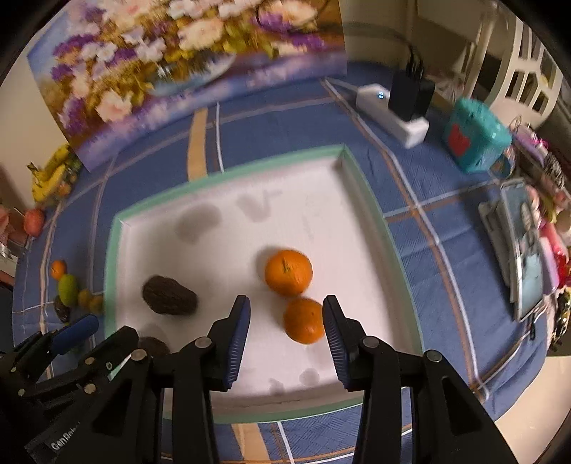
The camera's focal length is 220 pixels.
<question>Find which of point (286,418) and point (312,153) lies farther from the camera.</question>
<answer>point (312,153)</answer>
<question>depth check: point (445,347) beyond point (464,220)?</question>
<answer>Nope.</answer>
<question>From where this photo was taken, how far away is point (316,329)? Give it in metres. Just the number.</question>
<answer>0.155</answer>
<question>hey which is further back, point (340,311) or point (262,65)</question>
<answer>point (262,65)</answer>
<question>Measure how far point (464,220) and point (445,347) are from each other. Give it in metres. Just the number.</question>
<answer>0.145</answer>
